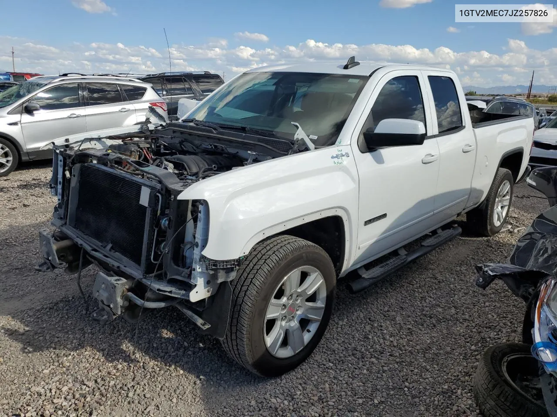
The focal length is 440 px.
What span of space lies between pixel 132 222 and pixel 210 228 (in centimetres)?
76

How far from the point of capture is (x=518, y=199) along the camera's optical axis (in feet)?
25.6

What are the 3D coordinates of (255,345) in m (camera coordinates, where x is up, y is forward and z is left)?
(-0.82, 2.68, 0.14)

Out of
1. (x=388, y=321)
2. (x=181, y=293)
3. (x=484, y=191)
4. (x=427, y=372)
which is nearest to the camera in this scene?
(x=181, y=293)

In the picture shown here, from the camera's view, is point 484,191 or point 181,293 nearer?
point 181,293

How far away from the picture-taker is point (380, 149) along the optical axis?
3.35 m

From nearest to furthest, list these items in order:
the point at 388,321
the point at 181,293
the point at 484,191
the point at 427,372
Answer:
1. the point at 181,293
2. the point at 427,372
3. the point at 388,321
4. the point at 484,191

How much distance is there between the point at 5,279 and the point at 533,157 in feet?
30.0

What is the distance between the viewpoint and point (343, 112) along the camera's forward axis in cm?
335

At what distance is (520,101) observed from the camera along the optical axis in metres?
12.4

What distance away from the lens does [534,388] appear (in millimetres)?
2559

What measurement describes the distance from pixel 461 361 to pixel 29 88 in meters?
8.96

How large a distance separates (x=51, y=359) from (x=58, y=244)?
79 centimetres

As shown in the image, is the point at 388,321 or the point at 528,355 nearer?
the point at 528,355

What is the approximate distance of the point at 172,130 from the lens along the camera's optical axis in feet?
12.9

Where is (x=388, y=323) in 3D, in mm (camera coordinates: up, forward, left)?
(-937, 3621, -894)

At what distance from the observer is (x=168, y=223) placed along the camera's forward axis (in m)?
2.61

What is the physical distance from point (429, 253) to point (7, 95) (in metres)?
8.68

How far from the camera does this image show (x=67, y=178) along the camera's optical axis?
3467mm

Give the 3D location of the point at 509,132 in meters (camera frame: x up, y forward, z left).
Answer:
(0.89, 5.19, -2.70)

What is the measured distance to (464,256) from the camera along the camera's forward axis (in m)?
5.00

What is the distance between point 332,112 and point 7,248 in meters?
3.80

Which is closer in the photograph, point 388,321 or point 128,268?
point 128,268
